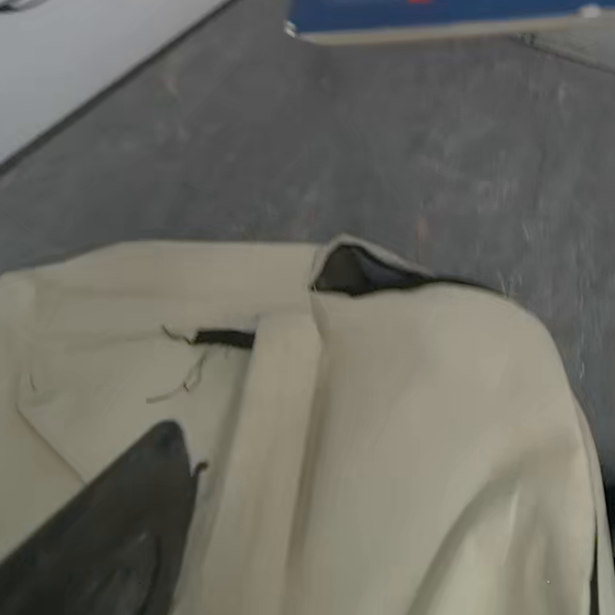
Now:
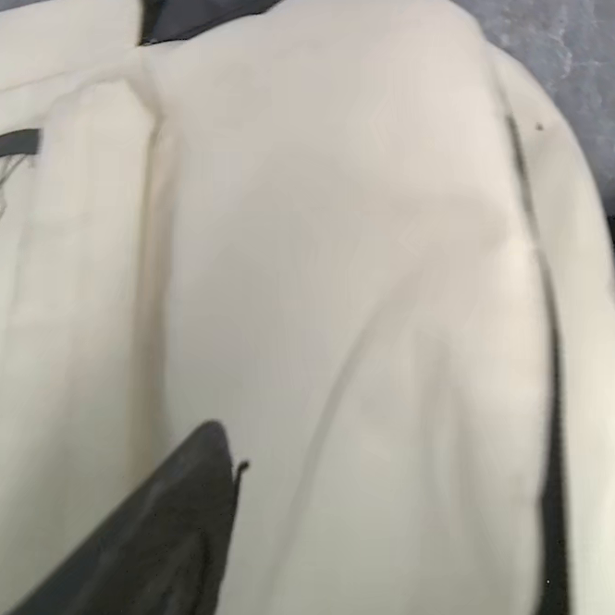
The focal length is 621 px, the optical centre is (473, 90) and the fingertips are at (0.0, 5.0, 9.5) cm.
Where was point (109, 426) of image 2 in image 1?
[276, 542]
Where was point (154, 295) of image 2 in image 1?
[310, 460]
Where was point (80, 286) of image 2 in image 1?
[272, 442]
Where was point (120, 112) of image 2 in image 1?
[307, 333]
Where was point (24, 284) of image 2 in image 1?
[237, 433]
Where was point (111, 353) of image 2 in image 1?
[284, 493]
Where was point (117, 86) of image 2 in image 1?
[307, 316]
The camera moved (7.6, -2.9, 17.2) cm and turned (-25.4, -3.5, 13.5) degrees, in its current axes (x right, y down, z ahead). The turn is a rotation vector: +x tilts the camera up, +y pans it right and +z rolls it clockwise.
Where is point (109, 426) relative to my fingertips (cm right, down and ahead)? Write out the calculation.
In image 1: (276, 542)
Lens distortion: small
Corrected for the turn = (276, 542) rotated by (25.4, 3.5, -13.5) degrees = (410, 227)
Disparity in x = 410 − 109 = 301 px
Pixels from centre = 410 − 473 = -63 px
Depth = (focal length × move right − pixels from centre × move ahead) / disparity = (621 × 7.6 − (-63) × 17.2) / 301 = (4719.6 − (-1083.6)) / 301 = 5803.2 / 301 = 19.3 cm
Right of the camera ≈ -11.3 cm
Down from the camera ≈ 9.8 cm
From the fingertips = (right, down, depth) − fingertips = (-11.3, 9.8, 19.3) − (0.0, 5.0, 9.5) = (-11.3, 4.8, 9.8) cm
Would closing now pinch that exact spot? no
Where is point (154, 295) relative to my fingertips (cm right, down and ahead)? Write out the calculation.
In image 1: (310, 460)
Lens distortion: small
Corrected for the turn = (310, 460) rotated by (25.4, 3.5, -13.5) degrees = (418, 167)
Disparity in x = 418 − 154 = 264 px
Pixels from centre = 418 − 473 = -55 px
Depth = (focal length × move right − pixels from centre × move ahead) / disparity = (621 × 7.6 − (-55) × 17.2) / 264 = (4719.6 − (-946)) / 264 = 5665.6 / 264 = 21.5 cm
Right of the camera ≈ -11.0 cm
Down from the camera ≈ 6.6 cm
From the fingertips = (right, down, depth) − fingertips = (-11.0, 6.6, 21.5) − (0.0, 5.0, 9.5) = (-11.0, 1.6, 12.0) cm
Would closing now pinch that exact spot? no
